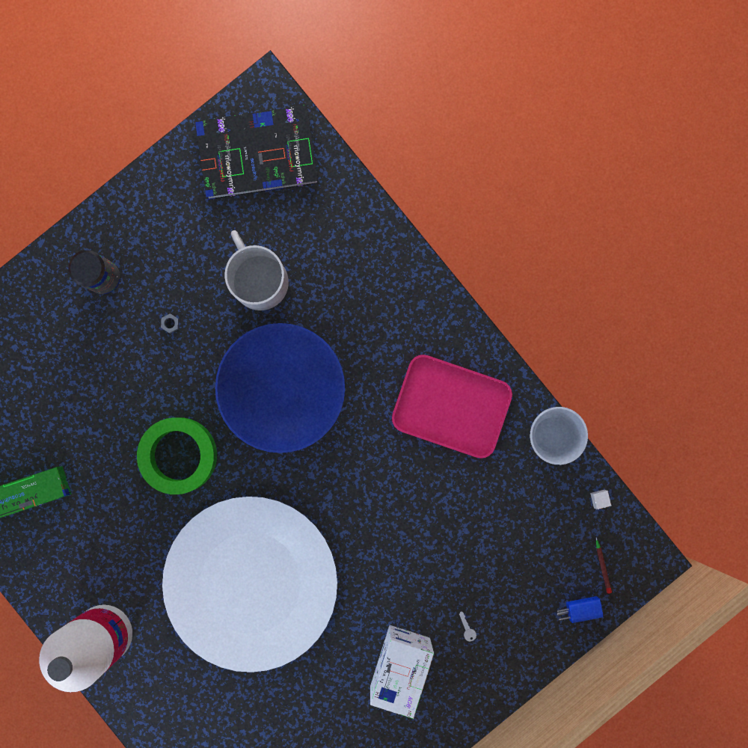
> Camera distance of the bottle at [85, 648]? (in m)
roughly 1.90m
> How far from the camera would you say the block at [601, 499] is? (in m)
roughly 2.14m
> Need depth of the spot at [31, 368] from the camera. (in m)
roughly 2.17m
> How far does the camera sit from the spot at [501, 402]? (in m)
roughly 2.17m
> the camera and the spot at [390, 166] more than 6m apart? Write 1 for yes and 0 for no.
0
> How far back from the lens is the spot at [499, 385]? (in m)
roughly 2.17m
> What's the range from the camera to the spot at [415, 682]? (in m)
roughly 2.01m
